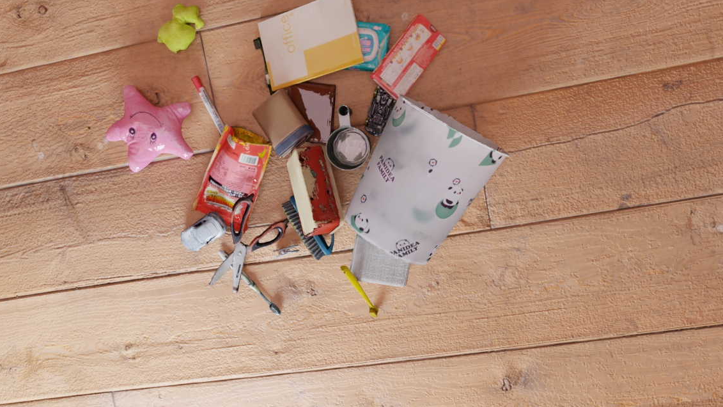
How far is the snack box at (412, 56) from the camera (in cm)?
112.6
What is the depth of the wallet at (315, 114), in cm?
119.4
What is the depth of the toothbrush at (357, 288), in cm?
116.4
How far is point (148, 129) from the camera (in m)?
1.186
